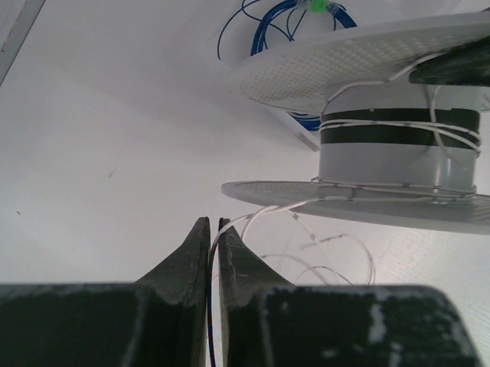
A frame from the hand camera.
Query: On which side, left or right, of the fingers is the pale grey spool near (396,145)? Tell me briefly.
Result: Right, as far as I can tell.
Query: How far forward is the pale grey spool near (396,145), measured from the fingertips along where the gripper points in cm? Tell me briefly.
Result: Around 3.4 cm forward.
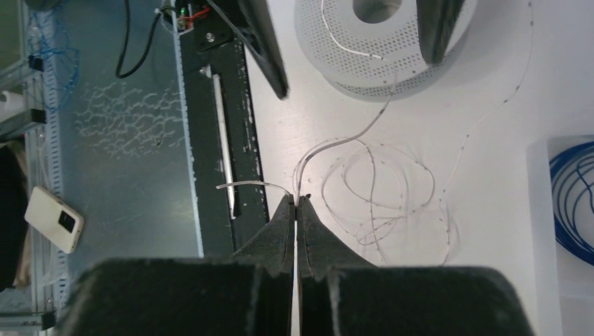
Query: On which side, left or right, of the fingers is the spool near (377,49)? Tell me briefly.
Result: Right, as far as I can tell.
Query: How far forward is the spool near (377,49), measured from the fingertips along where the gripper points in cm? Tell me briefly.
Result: Around 22.5 cm forward.
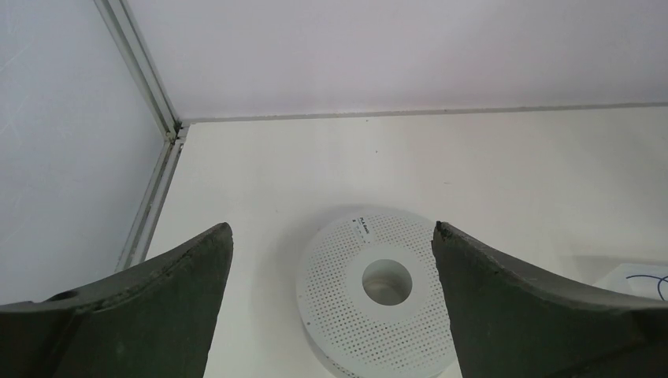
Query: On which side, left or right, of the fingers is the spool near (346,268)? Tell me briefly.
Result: Right, as far as I can tell.
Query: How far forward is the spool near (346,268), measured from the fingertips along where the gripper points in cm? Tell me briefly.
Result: Around 9.3 cm forward.
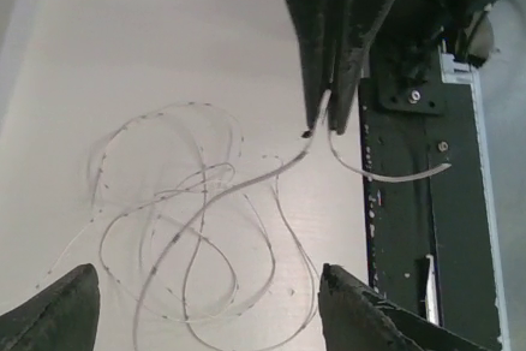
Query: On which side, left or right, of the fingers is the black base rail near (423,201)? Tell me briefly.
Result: Right, as far as I can tell.
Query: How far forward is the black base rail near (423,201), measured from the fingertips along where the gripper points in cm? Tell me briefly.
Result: Around 22.5 cm forward.
